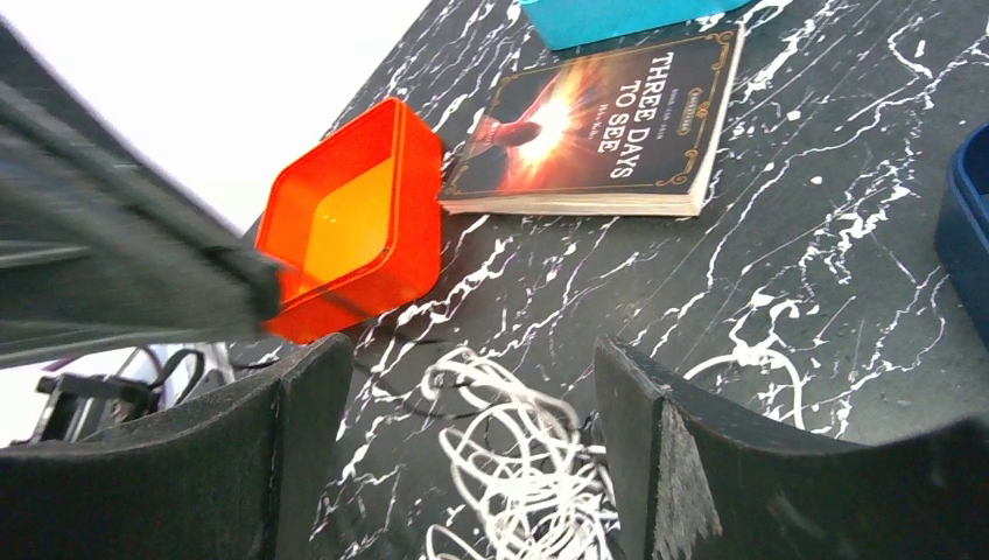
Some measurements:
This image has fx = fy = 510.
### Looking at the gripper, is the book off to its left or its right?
Right

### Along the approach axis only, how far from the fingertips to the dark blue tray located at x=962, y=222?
5.4 cm

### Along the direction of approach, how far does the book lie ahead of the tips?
22.4 cm

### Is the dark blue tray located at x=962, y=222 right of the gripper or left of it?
Right

